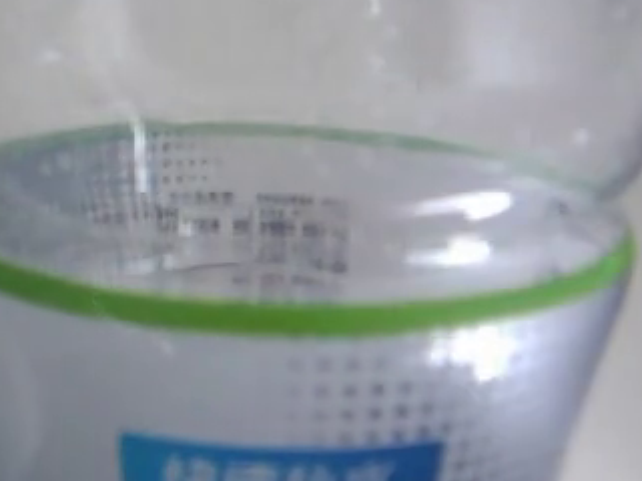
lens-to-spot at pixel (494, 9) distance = 0.252 metres.
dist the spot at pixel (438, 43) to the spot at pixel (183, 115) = 0.066 metres.
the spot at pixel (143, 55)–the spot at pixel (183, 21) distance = 0.013 metres.
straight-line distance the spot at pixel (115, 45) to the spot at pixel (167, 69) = 0.014 metres.
